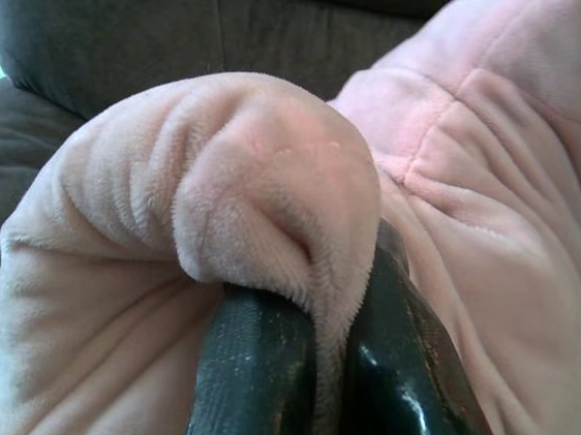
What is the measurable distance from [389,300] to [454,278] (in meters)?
0.061

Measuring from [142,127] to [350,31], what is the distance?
0.555 meters

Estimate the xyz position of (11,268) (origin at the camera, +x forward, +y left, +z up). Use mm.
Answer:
(98, 67, -12)

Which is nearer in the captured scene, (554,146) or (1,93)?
(554,146)

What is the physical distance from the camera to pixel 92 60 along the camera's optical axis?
486 millimetres

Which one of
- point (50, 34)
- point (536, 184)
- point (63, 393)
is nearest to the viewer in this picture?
point (63, 393)

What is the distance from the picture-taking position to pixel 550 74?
14.2 centimetres

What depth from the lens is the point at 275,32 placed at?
0.535m

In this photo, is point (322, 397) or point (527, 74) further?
point (527, 74)

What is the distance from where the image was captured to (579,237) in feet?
0.480

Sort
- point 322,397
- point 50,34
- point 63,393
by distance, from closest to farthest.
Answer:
point 322,397 < point 63,393 < point 50,34

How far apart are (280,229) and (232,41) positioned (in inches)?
20.36

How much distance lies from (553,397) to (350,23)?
0.549m

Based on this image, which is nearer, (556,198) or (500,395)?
(500,395)

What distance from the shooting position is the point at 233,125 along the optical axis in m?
0.069

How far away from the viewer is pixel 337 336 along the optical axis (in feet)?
0.203

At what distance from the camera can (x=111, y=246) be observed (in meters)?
0.092

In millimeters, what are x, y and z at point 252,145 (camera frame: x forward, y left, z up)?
(65, 6, 11)

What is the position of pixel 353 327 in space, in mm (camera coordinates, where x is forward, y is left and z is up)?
(62, -9, -16)

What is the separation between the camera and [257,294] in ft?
0.209

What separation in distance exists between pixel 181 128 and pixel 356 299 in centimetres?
4.1

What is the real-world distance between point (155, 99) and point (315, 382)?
0.191ft

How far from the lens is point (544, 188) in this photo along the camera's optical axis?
139 mm
